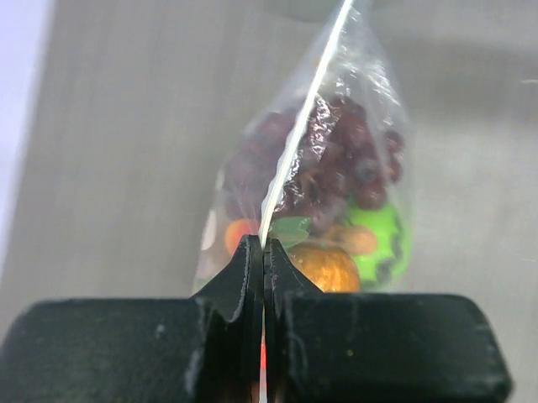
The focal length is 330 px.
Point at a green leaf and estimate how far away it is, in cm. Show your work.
Position in the image: (288, 230)
Endpoints: (290, 217), (290, 247)
Span in pixels = 247 - 217 = 30 px
Actual span ≈ 1.6 cm
Depth = focal length · actual span / span in pixels = 330 · 1.6 / 30 = 17.6 cm
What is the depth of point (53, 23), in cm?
43.9
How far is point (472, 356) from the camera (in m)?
0.031
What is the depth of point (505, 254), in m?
0.357
